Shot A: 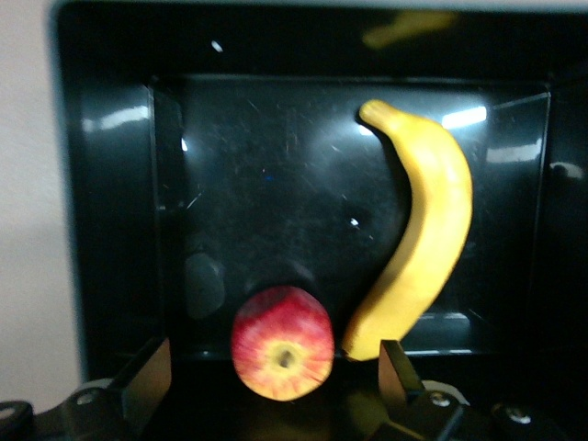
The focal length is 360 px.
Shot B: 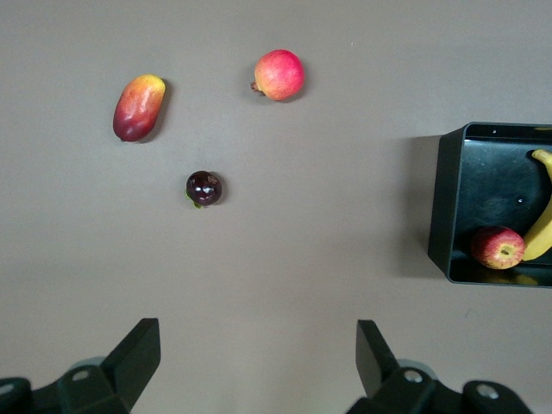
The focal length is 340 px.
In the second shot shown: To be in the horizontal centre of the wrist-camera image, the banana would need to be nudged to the left.
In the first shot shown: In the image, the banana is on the right.
